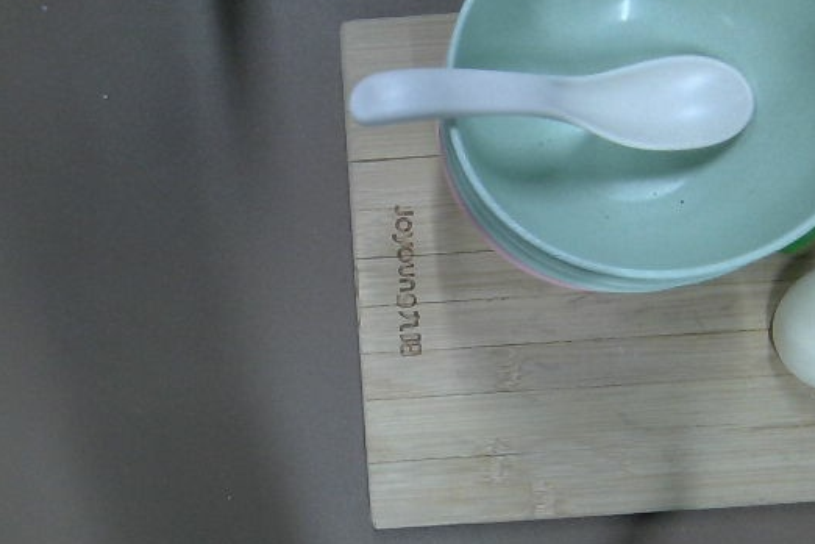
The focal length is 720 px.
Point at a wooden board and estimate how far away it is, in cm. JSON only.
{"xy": [531, 400], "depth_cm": 34.7}
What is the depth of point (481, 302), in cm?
34.2
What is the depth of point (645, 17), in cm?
27.2
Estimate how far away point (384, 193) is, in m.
0.338
